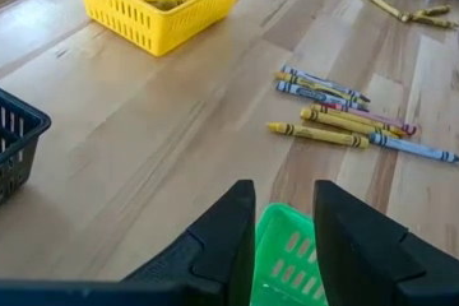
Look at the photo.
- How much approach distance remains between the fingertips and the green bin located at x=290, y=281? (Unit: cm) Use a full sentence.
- Along the tool axis, the green bin located at x=290, y=281 sits beyond the tool tip by 9.9 centimeters.
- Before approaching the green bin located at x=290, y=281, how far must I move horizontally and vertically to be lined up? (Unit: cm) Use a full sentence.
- Relative to where the gripper currently aims, the green bin located at x=290, y=281 lies 1.2 centimeters right and 10.9 centimeters down.
